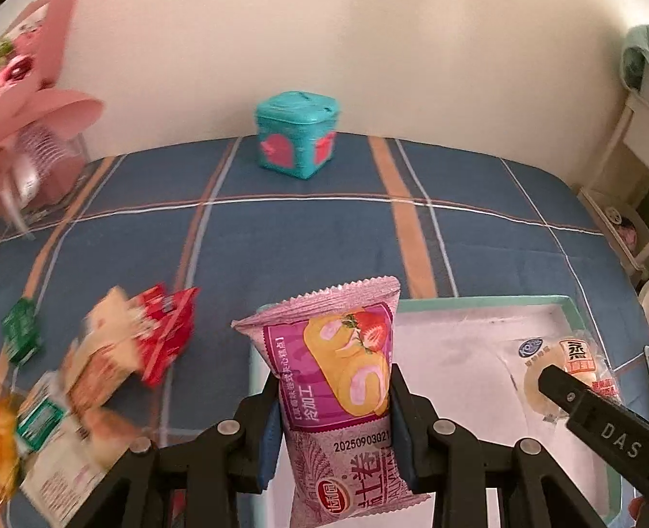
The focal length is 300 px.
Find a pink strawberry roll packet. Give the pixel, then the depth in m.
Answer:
[341,389], 0.090 m

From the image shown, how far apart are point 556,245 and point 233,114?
48.3 centimetres

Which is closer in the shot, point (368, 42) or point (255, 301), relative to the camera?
point (255, 301)

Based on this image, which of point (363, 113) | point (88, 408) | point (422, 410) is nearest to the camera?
point (422, 410)

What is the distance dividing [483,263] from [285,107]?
262mm

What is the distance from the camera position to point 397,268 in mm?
257

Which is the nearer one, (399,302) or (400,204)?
(399,302)

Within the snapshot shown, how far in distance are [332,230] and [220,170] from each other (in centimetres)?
17.0

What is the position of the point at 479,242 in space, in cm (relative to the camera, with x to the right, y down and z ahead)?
(16.6, -2.6, 28.9)

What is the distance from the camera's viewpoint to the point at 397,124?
0.412 m

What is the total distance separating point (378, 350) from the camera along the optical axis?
0.311 ft

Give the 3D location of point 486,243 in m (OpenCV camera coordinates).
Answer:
(0.176, -0.026, 0.289)

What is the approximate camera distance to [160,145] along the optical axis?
38.9cm

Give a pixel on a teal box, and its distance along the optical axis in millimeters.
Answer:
(295,133), 292 millimeters

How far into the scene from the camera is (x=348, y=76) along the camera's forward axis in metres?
0.354

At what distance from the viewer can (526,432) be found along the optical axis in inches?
6.47

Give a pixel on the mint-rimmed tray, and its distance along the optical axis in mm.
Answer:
(478, 299), 215 mm

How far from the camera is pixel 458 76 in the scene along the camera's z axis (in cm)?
34.7

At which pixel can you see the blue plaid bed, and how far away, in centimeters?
(333, 234), 27.7 centimeters

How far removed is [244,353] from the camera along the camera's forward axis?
200 mm

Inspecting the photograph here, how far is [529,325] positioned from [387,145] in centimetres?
30.7
